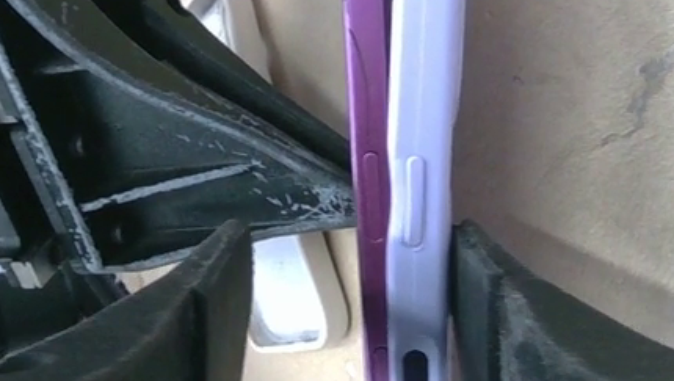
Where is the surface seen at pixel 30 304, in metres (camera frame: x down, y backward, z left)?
(0.084, -0.510, 0.226)

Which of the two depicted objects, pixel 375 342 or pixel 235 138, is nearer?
pixel 375 342

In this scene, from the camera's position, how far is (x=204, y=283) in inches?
4.17

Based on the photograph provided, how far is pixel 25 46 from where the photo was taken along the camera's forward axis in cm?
16.7

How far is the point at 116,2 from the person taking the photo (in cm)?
19.1

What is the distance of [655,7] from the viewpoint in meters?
0.136

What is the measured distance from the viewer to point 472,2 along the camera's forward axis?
0.176 meters

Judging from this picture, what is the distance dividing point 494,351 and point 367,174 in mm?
50

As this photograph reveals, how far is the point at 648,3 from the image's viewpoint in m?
0.137

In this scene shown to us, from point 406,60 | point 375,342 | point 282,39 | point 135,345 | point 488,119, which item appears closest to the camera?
point 135,345

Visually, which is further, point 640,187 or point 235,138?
point 235,138

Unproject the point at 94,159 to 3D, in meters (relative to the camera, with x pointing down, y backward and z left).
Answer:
(-0.009, -0.188, 0.066)

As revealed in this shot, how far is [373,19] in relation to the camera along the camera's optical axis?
12.8cm

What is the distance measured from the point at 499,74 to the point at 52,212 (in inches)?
4.96

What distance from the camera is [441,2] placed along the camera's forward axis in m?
0.121

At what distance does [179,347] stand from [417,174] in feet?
0.191

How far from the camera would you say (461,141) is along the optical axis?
189mm

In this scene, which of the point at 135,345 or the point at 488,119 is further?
the point at 488,119

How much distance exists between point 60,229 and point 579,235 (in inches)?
5.47

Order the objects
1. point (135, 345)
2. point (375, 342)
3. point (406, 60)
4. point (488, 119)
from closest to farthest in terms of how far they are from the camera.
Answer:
1. point (135, 345)
2. point (406, 60)
3. point (375, 342)
4. point (488, 119)

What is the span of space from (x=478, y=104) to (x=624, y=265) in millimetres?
56

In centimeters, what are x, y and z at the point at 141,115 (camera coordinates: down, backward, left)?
(-2.0, -18.1, 5.1)

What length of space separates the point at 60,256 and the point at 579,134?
0.146 meters
